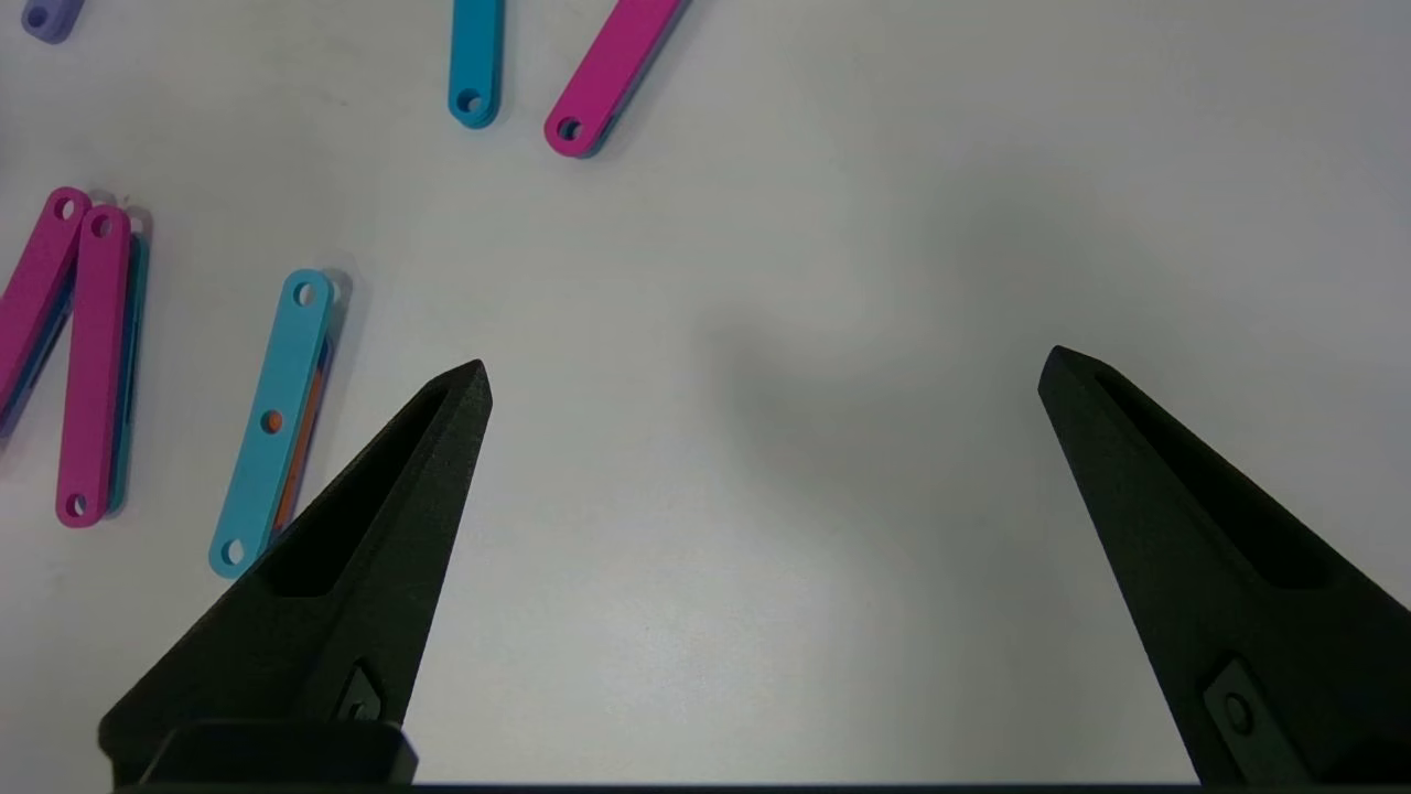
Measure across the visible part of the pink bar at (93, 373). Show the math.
Actual span ≈ 12.8 cm
Endpoints: (80, 526), (109, 206)
Span in pixels = √((109 - 80)² + (526 - 206)²) = 321 px
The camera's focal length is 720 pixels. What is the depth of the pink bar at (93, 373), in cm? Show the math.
Depth = focal length · actual span / span in pixels = 720 · 12.8 / 321 = 28.7 cm
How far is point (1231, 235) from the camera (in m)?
0.240
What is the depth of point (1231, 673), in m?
0.077
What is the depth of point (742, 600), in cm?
24.8
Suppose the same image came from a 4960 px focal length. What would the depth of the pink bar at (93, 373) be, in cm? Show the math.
Depth = focal length · actual span / span in pixels = 4960 · 12.8 / 321 = 197.8 cm
